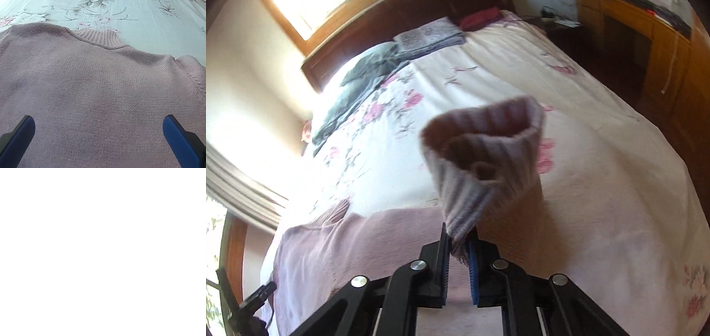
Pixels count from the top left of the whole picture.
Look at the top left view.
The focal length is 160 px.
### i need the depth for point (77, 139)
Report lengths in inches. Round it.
Maybe 7in.

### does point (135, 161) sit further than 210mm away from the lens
No.

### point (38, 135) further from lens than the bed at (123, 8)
No.

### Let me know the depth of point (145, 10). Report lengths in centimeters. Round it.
Point (145, 10) sits about 54cm away.

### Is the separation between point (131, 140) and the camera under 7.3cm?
No.

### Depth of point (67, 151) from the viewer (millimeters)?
That's 170mm.

